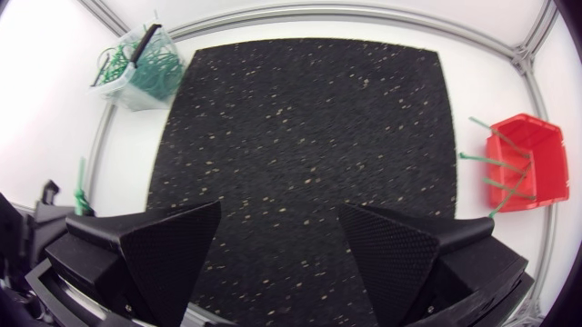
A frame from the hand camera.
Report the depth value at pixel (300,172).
roughly 31.9 cm
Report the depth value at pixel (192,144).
roughly 38.9 cm
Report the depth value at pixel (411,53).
roughly 32.7 cm
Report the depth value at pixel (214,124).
roughly 38.8 cm
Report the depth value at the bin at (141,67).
roughly 33.2 cm
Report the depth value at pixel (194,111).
roughly 41.3 cm
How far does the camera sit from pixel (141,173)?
roughly 42.5 cm
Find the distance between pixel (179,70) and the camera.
roughly 44.9 cm
